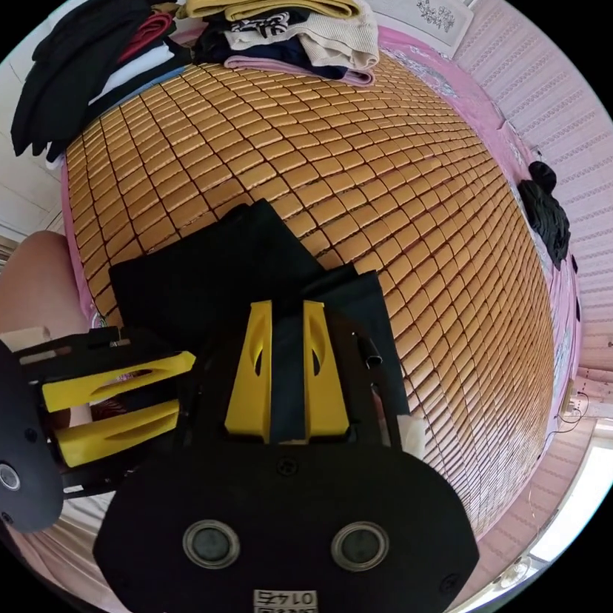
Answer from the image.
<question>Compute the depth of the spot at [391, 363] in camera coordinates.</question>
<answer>20.5 centimeters</answer>
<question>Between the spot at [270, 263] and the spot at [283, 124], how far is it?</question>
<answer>19.1 centimeters</answer>
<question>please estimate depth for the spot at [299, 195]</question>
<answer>19.6 centimeters</answer>
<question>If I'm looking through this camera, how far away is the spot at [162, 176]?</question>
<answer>16.5 centimeters</answer>
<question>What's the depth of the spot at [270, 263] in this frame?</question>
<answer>18.3 centimeters</answer>
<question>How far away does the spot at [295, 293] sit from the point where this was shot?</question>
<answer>18.6 centimeters</answer>
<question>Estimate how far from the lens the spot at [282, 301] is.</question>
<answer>18.4 centimeters</answer>
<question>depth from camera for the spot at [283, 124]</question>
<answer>19.9 centimeters</answer>
